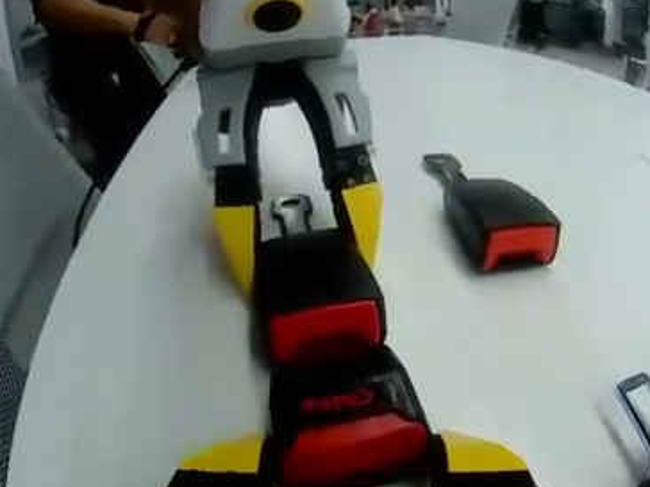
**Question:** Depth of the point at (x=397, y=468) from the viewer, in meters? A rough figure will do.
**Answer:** ~0.10 metres

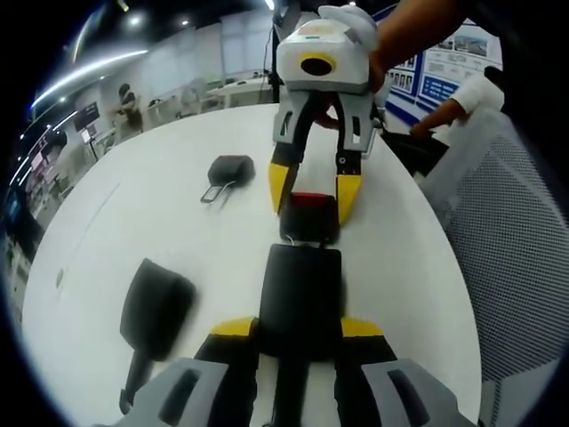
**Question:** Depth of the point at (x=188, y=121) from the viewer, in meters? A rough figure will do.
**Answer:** ~0.51 metres

